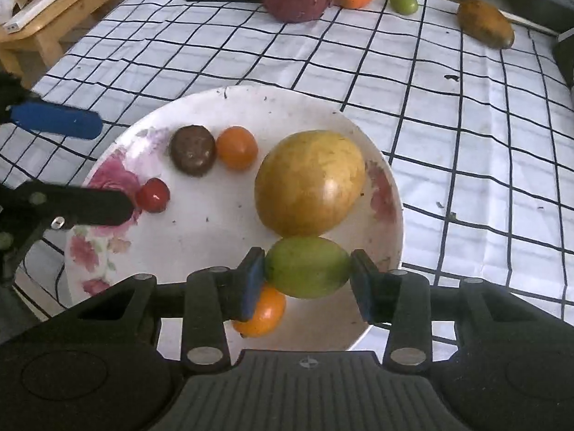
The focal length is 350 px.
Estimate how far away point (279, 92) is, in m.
0.24
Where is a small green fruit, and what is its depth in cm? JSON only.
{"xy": [403, 1], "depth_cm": 34.4}
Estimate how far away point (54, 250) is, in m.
0.20
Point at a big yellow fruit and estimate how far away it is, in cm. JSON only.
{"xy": [309, 184], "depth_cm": 17.1}
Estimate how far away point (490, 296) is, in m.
0.08
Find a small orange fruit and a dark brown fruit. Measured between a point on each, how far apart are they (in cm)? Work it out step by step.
Small orange fruit: at (237, 147), depth ≈ 21.9 cm
Dark brown fruit: at (193, 149), depth ≈ 21.8 cm
Gap in the image plane ≈ 2.9 cm
Depth gap = 21.9 - 21.8 = 0.1 cm
Straight-line distance = sqrt(gap in the image plane^2 + depth gap^2) = sqrt(2.9^2 + 0.1^2) = 2.9 cm
